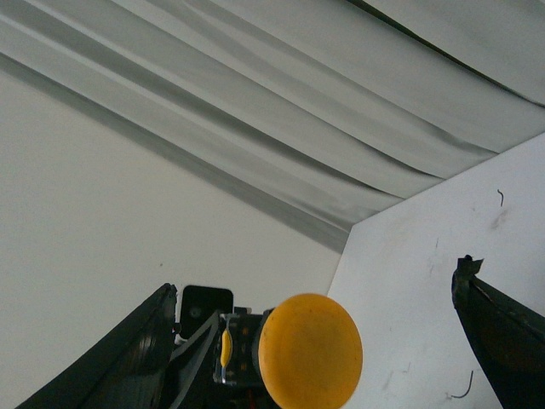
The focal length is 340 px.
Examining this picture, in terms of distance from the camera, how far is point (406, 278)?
0.60 meters

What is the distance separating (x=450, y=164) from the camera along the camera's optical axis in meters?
0.57

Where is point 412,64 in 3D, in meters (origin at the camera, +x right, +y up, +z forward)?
(0.169, 0.175, 0.407)

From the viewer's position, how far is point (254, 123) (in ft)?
2.14

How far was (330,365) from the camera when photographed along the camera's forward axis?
9.7cm

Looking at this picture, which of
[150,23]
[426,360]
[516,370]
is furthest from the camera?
[150,23]

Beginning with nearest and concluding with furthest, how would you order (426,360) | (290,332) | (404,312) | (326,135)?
(290,332) < (426,360) < (404,312) < (326,135)

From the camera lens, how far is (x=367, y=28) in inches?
15.48

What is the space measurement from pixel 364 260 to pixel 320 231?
18.5 centimetres

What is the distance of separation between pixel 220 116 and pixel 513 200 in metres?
0.51

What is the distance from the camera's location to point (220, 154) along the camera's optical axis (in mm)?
824

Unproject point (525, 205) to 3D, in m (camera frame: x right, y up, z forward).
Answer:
(0.321, 0.004, 0.427)

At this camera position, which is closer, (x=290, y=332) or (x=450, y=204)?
(x=290, y=332)

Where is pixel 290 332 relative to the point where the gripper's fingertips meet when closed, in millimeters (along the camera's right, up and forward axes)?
(-3, -13, -3)

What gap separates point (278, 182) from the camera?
0.85m

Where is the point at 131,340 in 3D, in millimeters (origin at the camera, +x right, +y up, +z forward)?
(-31, -29, 74)

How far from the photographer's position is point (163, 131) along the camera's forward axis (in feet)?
2.70

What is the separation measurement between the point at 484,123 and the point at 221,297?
42.9cm

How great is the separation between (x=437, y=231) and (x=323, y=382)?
547mm

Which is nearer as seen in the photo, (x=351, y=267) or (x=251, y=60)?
(x=251, y=60)

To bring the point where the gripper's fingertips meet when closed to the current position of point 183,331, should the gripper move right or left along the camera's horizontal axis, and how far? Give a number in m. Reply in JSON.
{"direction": "left", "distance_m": 0.067}

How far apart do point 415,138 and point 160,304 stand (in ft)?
1.75

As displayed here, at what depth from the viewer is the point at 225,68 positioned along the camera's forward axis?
0.54 m

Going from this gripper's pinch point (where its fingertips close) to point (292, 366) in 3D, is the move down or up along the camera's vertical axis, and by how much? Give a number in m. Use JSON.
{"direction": "down", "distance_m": 0.022}

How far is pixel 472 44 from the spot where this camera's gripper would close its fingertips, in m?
0.38

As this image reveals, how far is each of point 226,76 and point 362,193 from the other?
0.39 m
